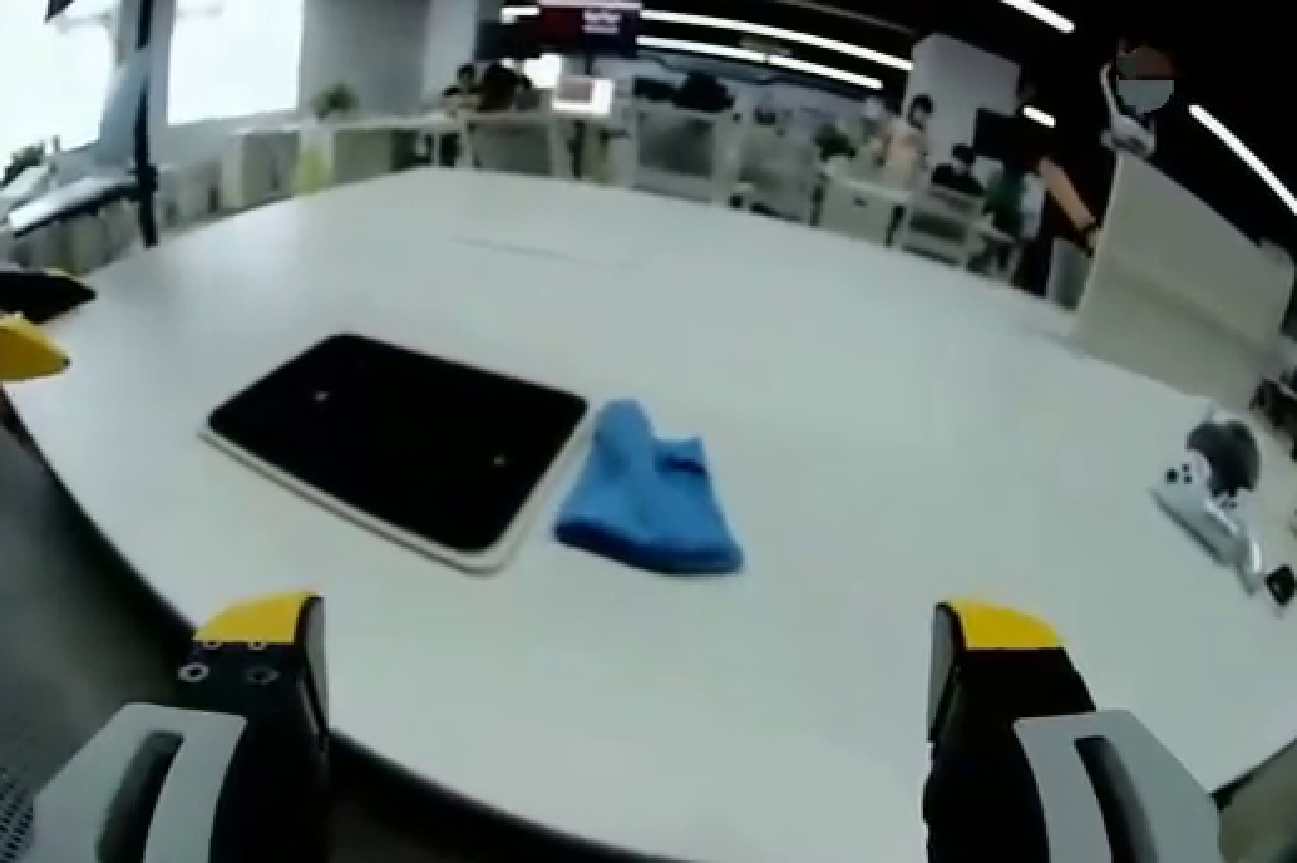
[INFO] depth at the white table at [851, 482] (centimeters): 31.8
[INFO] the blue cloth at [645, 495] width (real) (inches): 3.2
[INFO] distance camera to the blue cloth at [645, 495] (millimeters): 263
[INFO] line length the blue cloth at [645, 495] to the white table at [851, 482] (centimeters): 15.2
